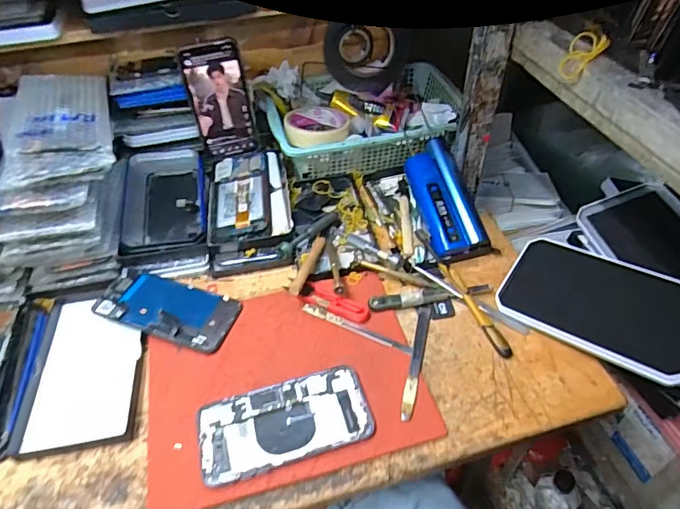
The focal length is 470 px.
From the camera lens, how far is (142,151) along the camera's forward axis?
643 millimetres

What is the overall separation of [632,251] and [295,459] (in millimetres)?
380

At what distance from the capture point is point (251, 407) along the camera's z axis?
16.85 inches

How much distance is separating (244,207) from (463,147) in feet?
0.888

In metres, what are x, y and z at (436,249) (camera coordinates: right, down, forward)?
(0.110, -0.006, 0.536)

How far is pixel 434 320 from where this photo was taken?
0.494 m

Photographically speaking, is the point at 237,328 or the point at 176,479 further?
the point at 237,328

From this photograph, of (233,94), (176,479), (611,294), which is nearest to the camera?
(176,479)

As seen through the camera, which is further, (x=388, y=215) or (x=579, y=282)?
(x=388, y=215)

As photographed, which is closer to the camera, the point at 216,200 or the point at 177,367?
the point at 177,367

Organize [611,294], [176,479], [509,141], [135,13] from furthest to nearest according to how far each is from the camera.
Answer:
[509,141]
[135,13]
[611,294]
[176,479]

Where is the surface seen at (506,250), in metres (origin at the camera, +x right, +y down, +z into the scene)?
(0.194, -0.005, 0.554)

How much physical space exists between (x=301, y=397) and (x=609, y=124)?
13.71 inches

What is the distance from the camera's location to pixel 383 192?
2.056ft

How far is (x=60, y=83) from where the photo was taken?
0.528m

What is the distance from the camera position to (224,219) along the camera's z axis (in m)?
0.570

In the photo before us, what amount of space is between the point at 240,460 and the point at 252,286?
0.643ft

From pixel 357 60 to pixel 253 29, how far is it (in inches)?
5.81

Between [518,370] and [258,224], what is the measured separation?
1.050 ft

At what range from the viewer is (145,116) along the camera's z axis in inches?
24.06

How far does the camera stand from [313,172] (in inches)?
24.85

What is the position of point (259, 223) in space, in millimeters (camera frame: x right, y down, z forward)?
(-94, -36, 555)

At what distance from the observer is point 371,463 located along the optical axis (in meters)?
0.399
